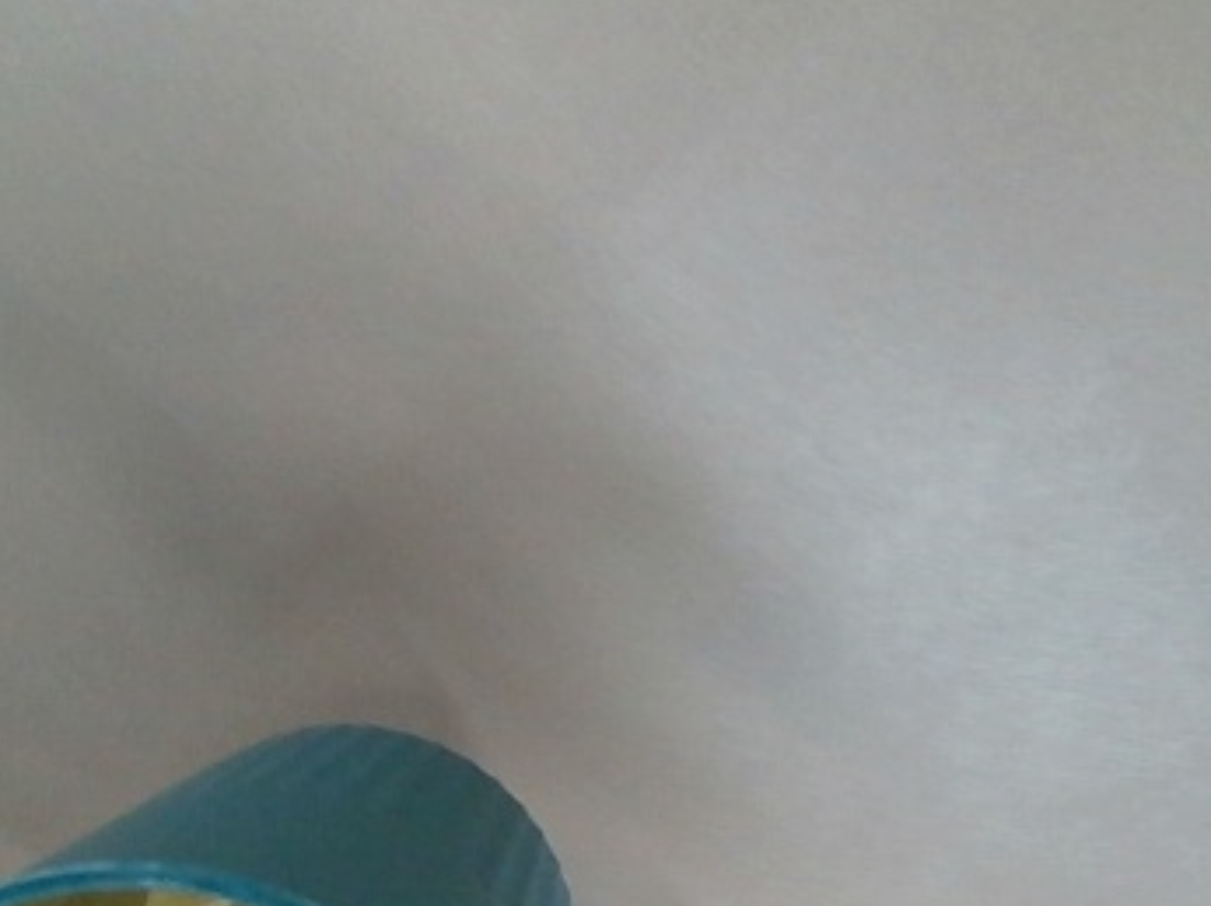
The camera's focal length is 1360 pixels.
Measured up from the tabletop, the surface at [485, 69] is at 0 centimeters.
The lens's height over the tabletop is 27 centimeters.
